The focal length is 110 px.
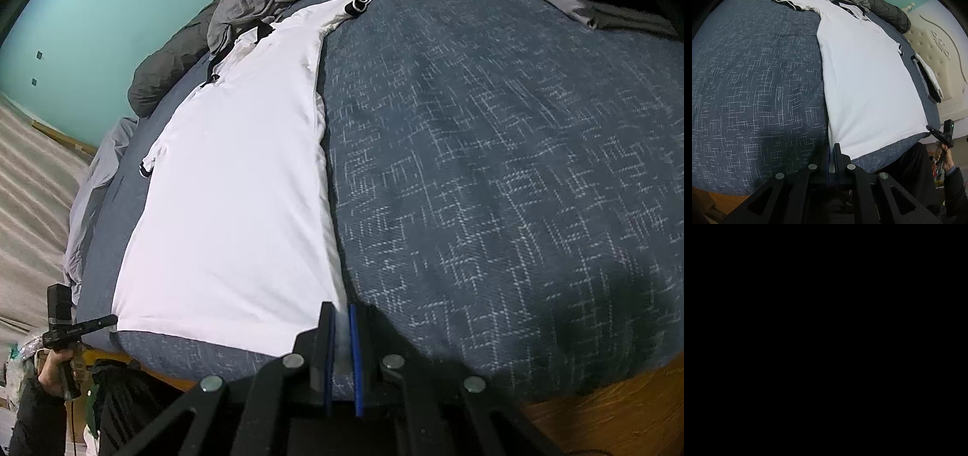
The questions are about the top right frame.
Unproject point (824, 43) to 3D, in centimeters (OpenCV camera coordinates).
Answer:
(-1.3, -15.7, 18.9)

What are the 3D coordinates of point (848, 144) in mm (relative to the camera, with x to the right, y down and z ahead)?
(28, 44, 163)

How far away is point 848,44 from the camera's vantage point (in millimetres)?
225

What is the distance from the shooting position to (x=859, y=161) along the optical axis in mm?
155

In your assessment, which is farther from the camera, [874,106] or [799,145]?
[874,106]

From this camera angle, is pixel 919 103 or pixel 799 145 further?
pixel 919 103

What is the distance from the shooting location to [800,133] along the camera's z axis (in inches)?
5.05

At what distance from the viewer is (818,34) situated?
0.19 m

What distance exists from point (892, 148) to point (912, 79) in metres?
0.44

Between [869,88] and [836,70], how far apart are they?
0.09 meters

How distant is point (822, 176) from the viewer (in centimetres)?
7.6

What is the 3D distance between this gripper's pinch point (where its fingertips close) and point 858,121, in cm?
7.7

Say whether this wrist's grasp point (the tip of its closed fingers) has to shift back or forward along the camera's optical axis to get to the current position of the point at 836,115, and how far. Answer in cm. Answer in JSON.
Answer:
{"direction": "forward", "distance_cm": 3.0}

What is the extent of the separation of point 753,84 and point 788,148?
97mm

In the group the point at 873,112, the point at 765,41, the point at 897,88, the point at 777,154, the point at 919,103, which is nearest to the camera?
the point at 777,154

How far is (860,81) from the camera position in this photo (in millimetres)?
211

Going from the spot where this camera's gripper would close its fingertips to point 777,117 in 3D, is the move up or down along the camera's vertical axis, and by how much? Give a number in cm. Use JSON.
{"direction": "up", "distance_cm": 3.4}

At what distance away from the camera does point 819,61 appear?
0.560ft

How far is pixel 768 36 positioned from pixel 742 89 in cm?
12.5

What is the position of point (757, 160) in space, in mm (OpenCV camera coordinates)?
(-85, 52, 95)

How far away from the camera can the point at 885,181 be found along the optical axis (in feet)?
0.20

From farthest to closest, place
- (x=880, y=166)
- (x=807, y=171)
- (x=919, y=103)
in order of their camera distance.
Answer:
(x=919, y=103) → (x=880, y=166) → (x=807, y=171)

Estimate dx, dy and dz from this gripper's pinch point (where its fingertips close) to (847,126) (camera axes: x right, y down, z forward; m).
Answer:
(0.028, -0.019, 0.039)

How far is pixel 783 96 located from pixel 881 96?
21.3 cm

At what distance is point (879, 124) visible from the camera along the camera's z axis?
8.15 inches

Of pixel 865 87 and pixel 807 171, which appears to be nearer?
pixel 807 171

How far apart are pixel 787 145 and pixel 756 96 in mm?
74
